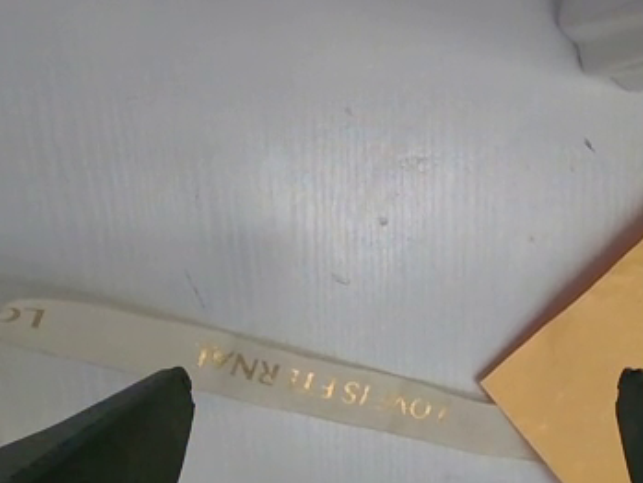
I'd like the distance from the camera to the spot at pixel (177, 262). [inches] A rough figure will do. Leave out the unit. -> 11
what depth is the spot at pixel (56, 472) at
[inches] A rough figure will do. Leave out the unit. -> 4
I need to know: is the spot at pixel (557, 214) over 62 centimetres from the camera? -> nope
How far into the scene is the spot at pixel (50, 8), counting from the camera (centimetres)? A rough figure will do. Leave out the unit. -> 26
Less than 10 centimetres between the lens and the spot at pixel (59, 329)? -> nope
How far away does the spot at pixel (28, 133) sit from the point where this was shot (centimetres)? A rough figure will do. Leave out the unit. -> 26
